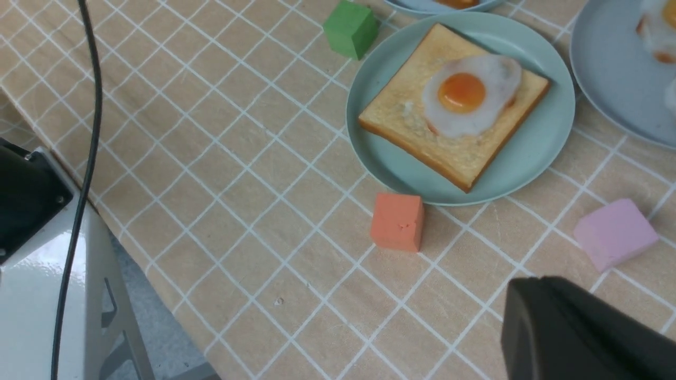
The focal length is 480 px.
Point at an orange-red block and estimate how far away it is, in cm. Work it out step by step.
Position in the image: (400, 210)
Endpoints: (393, 249), (400, 194)
Span in pixels = sqrt((400 - 393)^2 + (249 - 194)^2) = 55 px
Physical span: about 4.3 cm
Distance = focal length * physical span / span in pixels = 480 * 4.3 / 55 = 37.5 cm
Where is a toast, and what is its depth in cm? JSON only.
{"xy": [458, 157], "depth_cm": 38.8}
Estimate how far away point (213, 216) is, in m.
0.438
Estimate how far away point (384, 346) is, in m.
0.361
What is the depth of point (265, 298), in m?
0.397
